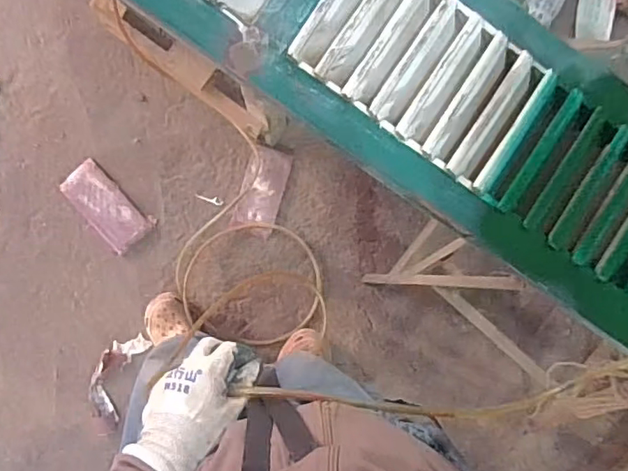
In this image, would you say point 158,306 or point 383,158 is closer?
point 383,158

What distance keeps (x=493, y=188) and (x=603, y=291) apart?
200mm

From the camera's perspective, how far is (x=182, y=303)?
1.25 meters

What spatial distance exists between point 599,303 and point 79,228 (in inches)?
42.10

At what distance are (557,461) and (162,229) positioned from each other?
3.852ft

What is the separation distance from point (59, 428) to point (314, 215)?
2.620 ft

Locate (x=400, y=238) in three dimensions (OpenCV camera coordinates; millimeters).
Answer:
(213, 13, 1413)

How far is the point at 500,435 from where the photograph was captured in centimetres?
141.9

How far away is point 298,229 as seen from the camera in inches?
53.77

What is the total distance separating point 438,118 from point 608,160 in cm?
23.1

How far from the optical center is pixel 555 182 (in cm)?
72.8

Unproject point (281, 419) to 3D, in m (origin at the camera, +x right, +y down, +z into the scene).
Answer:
(-0.029, 0.159, 0.464)

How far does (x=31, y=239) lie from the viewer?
125.1cm

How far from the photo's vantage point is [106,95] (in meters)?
1.31

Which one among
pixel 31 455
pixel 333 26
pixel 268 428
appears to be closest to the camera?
pixel 268 428

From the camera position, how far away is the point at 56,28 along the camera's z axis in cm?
130.0

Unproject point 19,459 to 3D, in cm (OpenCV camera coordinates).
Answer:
(-69.6, 53.0, 121.3)

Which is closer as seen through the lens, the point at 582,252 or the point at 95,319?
the point at 582,252

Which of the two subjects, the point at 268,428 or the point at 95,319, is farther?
the point at 95,319

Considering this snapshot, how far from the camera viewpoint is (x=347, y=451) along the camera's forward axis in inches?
14.34

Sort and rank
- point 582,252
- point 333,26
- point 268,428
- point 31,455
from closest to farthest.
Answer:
point 268,428
point 333,26
point 582,252
point 31,455

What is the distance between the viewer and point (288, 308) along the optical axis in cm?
135.2

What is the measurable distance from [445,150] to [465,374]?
0.89 metres
